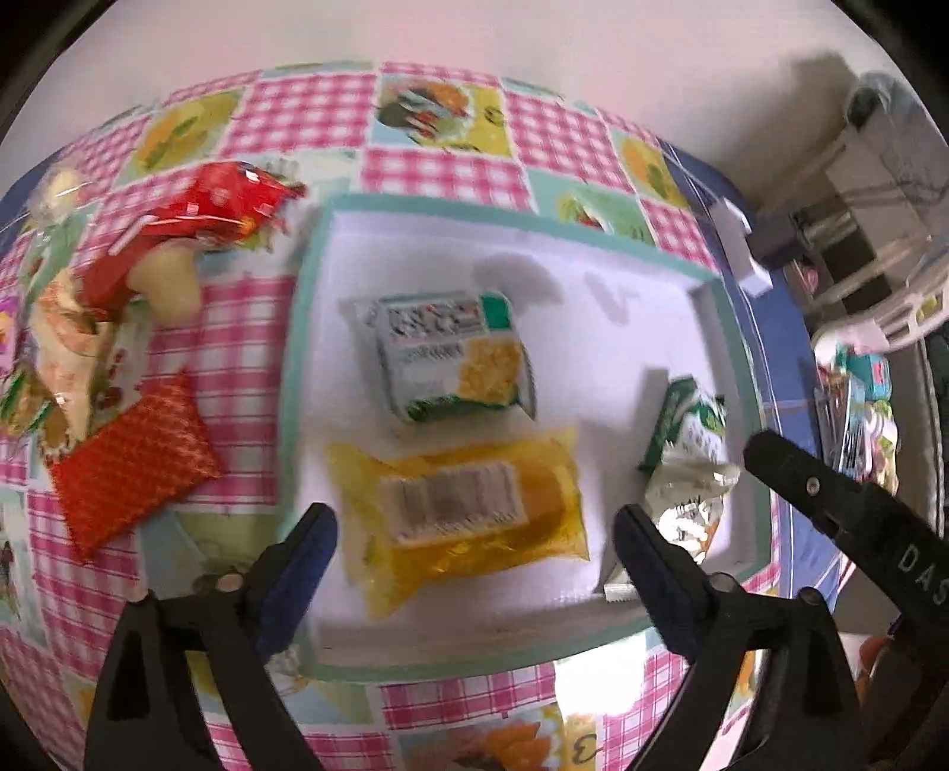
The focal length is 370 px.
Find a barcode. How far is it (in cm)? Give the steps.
Position in the image: (469, 516)
Opposite edges: (385, 515), (519, 491)
Apparent span = √((519 - 385)² + (515 - 491)²) = 136 px
Real span ≈ 5.1 cm
Distance from the camera = focal length × real span / apparent span = 370 × 5.1 / 136 = 13.9 cm
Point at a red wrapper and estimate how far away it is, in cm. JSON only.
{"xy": [226, 196], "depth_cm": 13.0}
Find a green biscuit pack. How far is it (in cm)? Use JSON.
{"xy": [682, 433], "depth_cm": 18.8}
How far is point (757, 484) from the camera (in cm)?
20.6
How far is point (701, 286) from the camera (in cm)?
25.5
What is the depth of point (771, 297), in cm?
33.3
